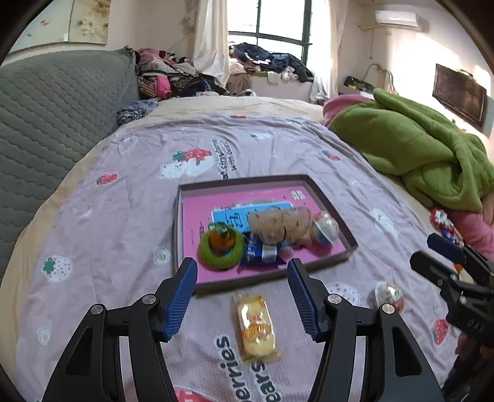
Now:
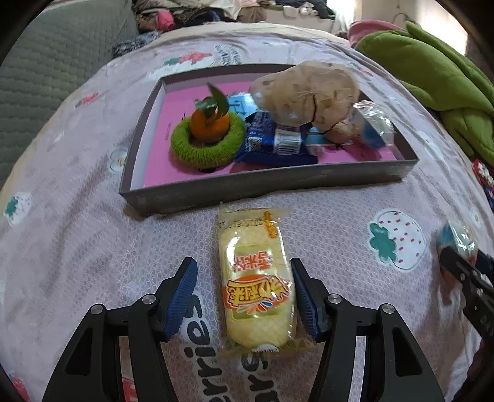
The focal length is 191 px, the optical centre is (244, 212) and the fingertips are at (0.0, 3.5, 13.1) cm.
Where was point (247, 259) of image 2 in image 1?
[251, 317]
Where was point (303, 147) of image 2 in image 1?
[278, 257]
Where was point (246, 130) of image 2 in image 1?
[245, 245]
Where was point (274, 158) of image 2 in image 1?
[262, 264]
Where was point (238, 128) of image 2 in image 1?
[240, 243]
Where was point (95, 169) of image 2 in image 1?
[146, 262]
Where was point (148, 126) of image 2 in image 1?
[179, 233]
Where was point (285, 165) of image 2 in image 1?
[268, 269]
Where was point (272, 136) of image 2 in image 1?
[261, 250]
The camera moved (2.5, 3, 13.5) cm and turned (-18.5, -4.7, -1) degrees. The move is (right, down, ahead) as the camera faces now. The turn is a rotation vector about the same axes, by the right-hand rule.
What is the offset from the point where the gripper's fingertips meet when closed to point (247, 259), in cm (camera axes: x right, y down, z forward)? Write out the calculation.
Same point in image 1: (251, 317)
Lens distortion: too large to triangulate
Depth by eye ≈ 10.4 cm
Right of the camera = (x − centre x) × depth / focal length = (247 − 244) × 10.4 / 191 = 0.2 cm
Down from the camera = (y − centre y) × depth / focal length = (259 − 212) × 10.4 / 191 = 2.6 cm
Offset = (right, down, depth) − fingertips = (0.2, 2.6, 10.4) − (0.0, 3.5, 13.1) = (0.2, -0.9, -2.7) cm
Would the fingertips close on that exact spot? maybe
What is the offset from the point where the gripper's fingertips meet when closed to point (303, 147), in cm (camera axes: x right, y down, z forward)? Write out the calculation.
Same point in image 1: (278, 257)
Lens distortion: too large to triangulate
Depth by eye ≈ 14.7 cm
Right of the camera ≈ 4.9 cm
Down from the camera ≈ -5.4 cm
Offset = (right, down, depth) − fingertips = (4.9, -5.4, 14.7) − (0.0, 3.5, 13.1) = (4.9, -8.9, 1.6) cm
Would the fingertips close on that exact spot? no
